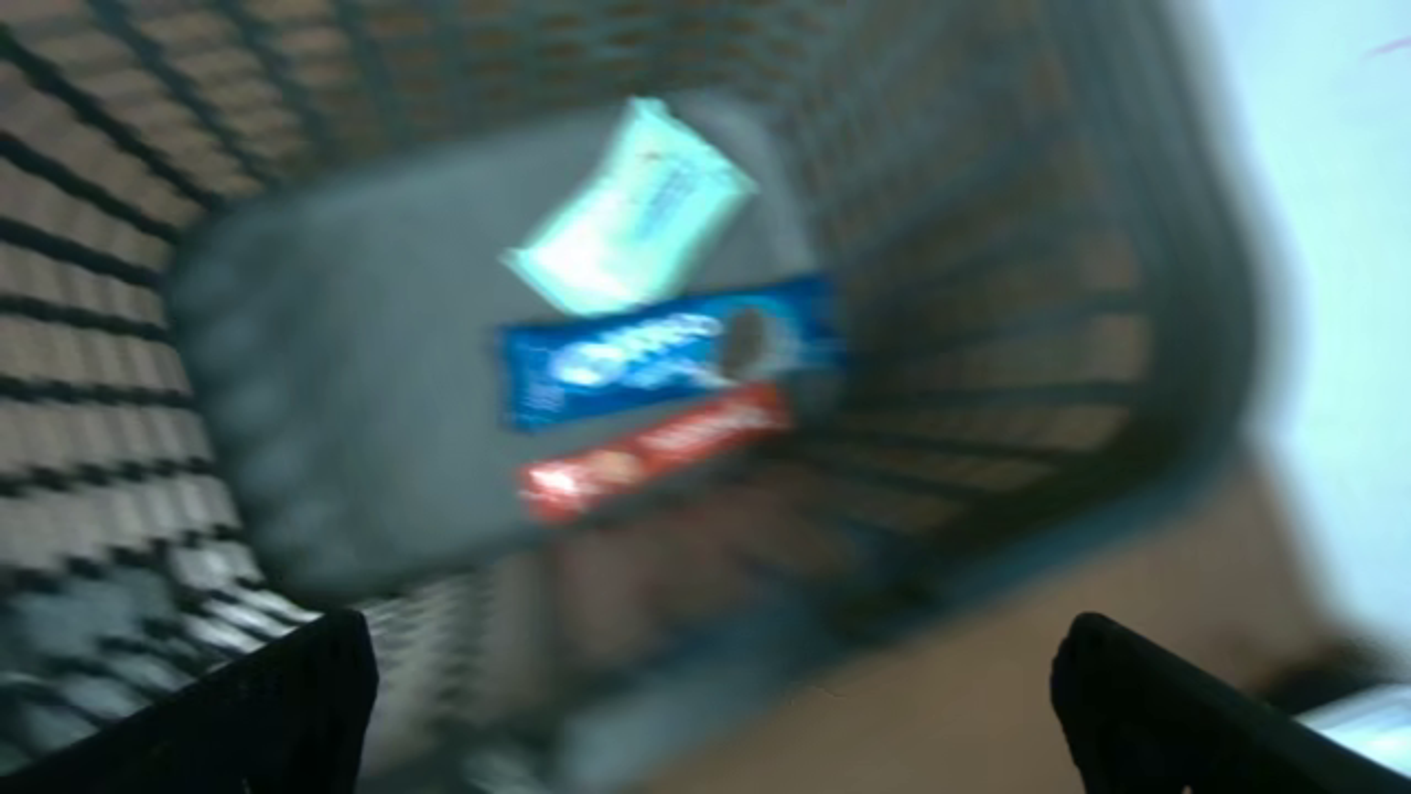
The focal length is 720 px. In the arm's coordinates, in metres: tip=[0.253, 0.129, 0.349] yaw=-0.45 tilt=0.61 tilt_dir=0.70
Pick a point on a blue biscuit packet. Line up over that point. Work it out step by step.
Blue biscuit packet: at (693, 345)
Going straight down, the gripper lands at: (550, 509)
Offset right in the picture ≈ 0.077 m
Offset up in the picture ≈ 0.095 m
Picture right, in the arm's axes = (cos(yaw), sin(yaw)) = (cos(-0.45), sin(-0.45)) = (0.900, -0.435)
Picture up, in the arm's axes = (-sin(yaw), cos(yaw)) = (0.435, 0.900)
Move = offset right × picture right + offset up × picture up = 0.077 × (0.900, -0.435) + 0.095 × (0.435, 0.900) = (0.111, 0.052) m
Target = tip + move = (0.253, 0.129) + (0.111, 0.052) = (0.364, 0.181) m
Length of the move = √(0.111² + 0.052²) = 0.123 m
Lined up already (within 0.02 m)? 0.123 ≥ 0.02, so no
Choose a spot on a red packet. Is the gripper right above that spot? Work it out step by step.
Red packet: at (565, 484)
Going straight down, the gripper lands at: (550, 509)
Offset right in the picture ≈ 0.008 m
Offset up in the picture ≈ 0.015 m
Picture right, in the arm's axes = (cos(yaw), sin(yaw)) = (cos(-0.45), sin(-0.45)) = (0.900, -0.435)
Picture up, in the arm's axes = (-sin(yaw), cos(yaw)) = (0.435, 0.900)
Move = offset right × picture right + offset up × picture up = 0.008 × (0.900, -0.435) + 0.015 × (0.435, 0.900) = (0.014, 0.010) m
Target = tip + move = (0.253, 0.129) + (0.014, 0.010) = (0.267, 0.139) m
Length of the move = √(0.014² + 0.010²) = 0.017 m
Lined up (within 0.02 m)? 0.017 < 0.02, so yes
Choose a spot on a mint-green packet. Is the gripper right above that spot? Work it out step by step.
Mint-green packet: at (605, 261)
Going straight down, the gripper lands at: (550, 509)
Offset right in the picture ≈ 0.026 m
Offset up in the picture ≈ 0.142 m
Picture right, in the arm's axes = (cos(yaw), sin(yaw)) = (cos(-0.45), sin(-0.45)) = (0.900, -0.435)
Picture up, in the arm's axes = (-sin(yaw), cos(yaw)) = (0.435, 0.900)
Move = offset right × picture right + offset up × picture up = 0.026 × (0.900, -0.435) + 0.142 × (0.435, 0.900) = (0.085, 0.116) m
Target = tip + move = (0.253, 0.129) + (0.085, 0.116) = (0.338, 0.245) m
Length of the move = √(0.085² + 0.116²) = 0.144 m
Lined up (within 0.02 m)? 0.144 ≥ 0.02, so no
